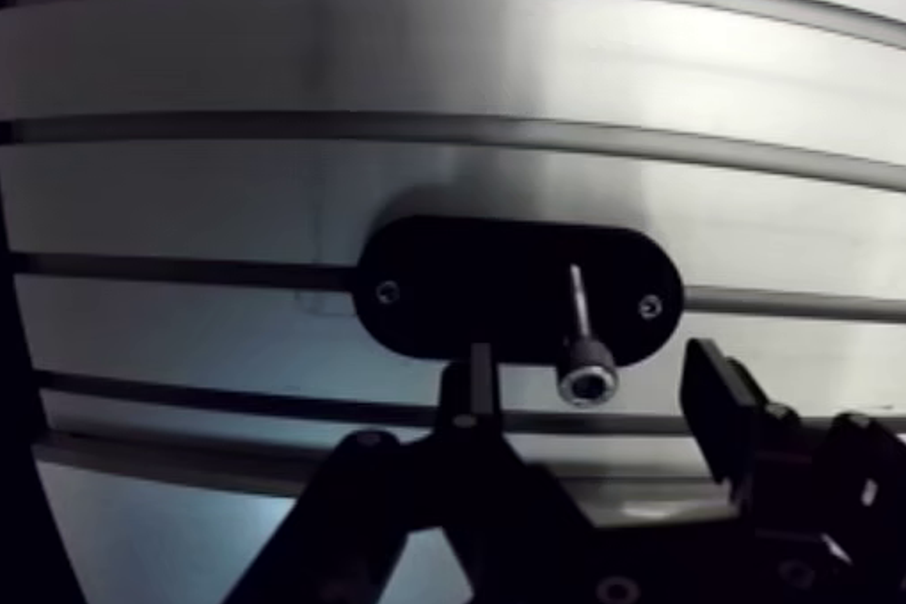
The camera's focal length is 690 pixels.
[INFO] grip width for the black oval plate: 4.3 centimeters
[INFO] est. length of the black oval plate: 10.4 centimeters
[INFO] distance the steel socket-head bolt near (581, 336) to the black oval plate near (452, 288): 4.5 centimeters
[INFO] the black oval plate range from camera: 20.6 centimeters
